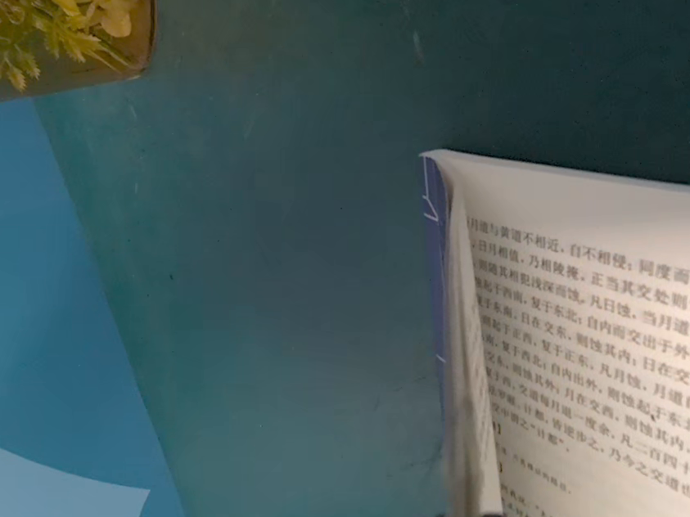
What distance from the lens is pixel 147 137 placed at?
0.39 m

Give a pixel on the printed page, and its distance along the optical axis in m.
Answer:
[673,376], 0.119 m

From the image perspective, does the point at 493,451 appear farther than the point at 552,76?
Yes

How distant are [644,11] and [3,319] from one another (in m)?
0.68

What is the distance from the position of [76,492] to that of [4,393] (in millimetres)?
125

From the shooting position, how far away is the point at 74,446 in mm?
657

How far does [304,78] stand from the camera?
0.719 ft

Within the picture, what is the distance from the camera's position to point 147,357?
1.852ft

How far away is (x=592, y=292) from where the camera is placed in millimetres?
132

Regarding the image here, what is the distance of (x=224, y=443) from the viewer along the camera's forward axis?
448 millimetres

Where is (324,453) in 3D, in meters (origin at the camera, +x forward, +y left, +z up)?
(0.303, 0.008, -0.098)

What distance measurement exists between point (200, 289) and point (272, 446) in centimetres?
10.7

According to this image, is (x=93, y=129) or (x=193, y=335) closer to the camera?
(x=193, y=335)

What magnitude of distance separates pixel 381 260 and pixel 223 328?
0.617 feet

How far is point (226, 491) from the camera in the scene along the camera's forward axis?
48.3 centimetres

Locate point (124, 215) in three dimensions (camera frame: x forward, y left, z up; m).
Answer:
(0.484, 0.173, 0.033)

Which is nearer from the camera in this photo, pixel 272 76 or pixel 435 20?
pixel 435 20

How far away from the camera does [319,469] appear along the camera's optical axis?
31.3 centimetres
